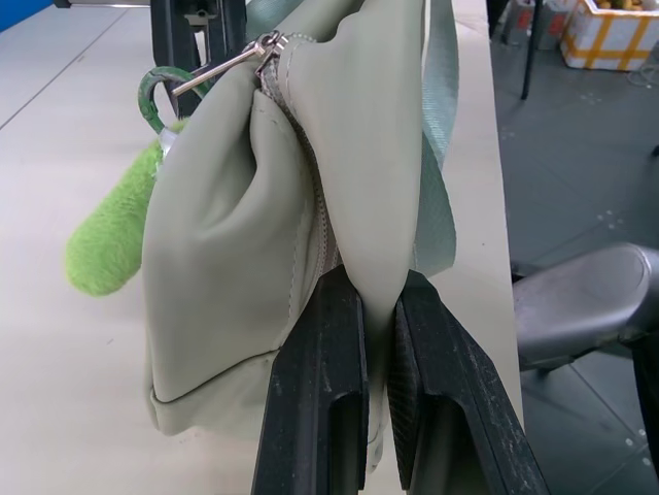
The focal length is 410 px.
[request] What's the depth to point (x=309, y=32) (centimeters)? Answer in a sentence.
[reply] The image puts point (x=309, y=32) at a depth of 9.5 centimetres.
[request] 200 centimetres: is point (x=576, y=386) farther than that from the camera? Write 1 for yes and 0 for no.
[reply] 0
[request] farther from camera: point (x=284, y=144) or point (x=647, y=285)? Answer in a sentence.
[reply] Given point (x=284, y=144) and point (x=647, y=285), the farther one from the lens is point (x=647, y=285).
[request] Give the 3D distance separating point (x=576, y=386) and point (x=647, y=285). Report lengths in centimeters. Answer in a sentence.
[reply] Measured in 3D, the distance from point (x=576, y=386) to point (x=647, y=285) is 67.1 centimetres.
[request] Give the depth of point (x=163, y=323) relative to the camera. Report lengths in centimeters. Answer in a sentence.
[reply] The range from the camera to point (x=163, y=323) is 9.1 centimetres.
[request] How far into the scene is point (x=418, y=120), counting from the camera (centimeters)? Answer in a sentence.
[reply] The distance from the camera to point (x=418, y=120) comes out to 8.0 centimetres.
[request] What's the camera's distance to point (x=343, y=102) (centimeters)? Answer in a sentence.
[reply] Relative to the camera, point (x=343, y=102) sits at a depth of 7.9 centimetres.
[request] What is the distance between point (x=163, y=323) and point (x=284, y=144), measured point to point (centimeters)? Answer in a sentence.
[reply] The segment joining point (x=163, y=323) and point (x=284, y=144) has a length of 4.8 centimetres.
